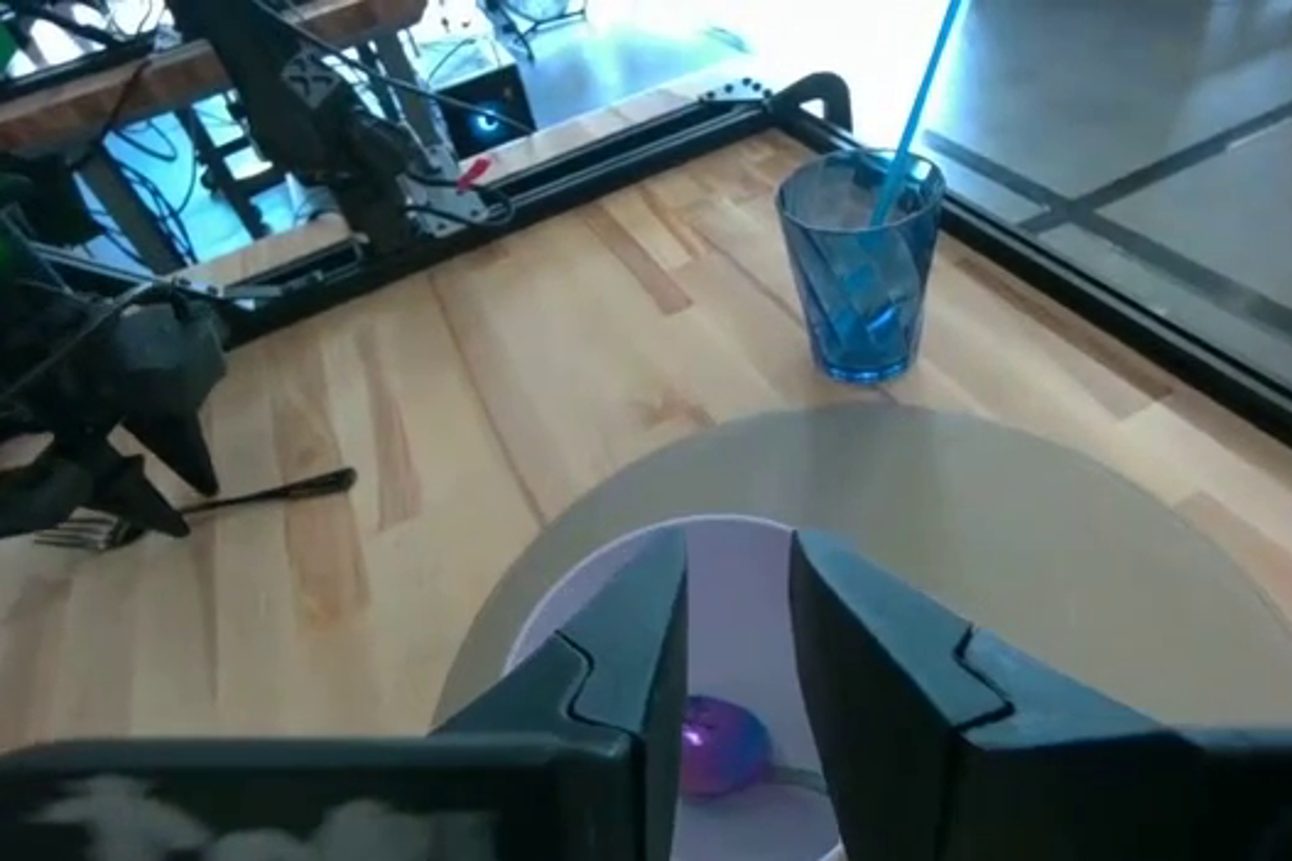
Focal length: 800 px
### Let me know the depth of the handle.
That's 51.4 cm.

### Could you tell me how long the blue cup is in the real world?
Approximately 13.2 cm.

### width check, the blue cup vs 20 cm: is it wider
No.

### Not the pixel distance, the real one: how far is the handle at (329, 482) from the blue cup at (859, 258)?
~35.4 cm

